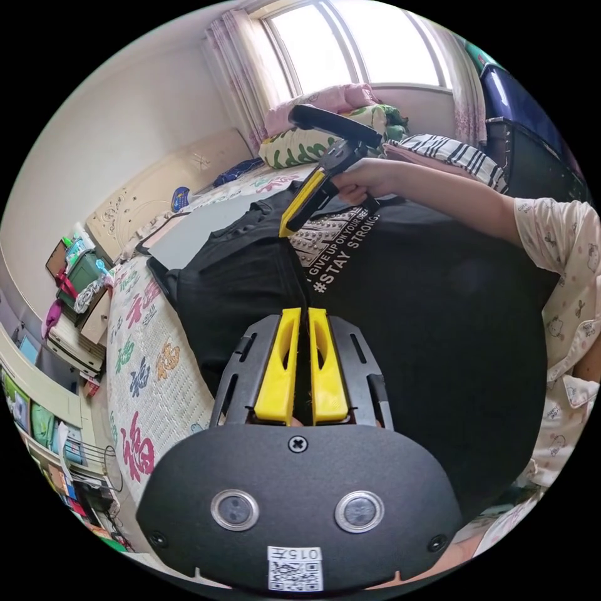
the surface at [248, 182] depth value: 113.2 cm
distance from camera to the surface at [414, 412]: 13.4 cm
farther target (the surface at [327, 210], the surface at [404, 379]): The surface at [327, 210]
distance from camera to the surface at [444, 323]: 17.1 cm
measured distance the surface at [419, 248] to the surface at [322, 278]: 17.2 cm
the surface at [322, 278] camera depth: 26.6 cm
range to the surface at [419, 248]: 24.5 cm
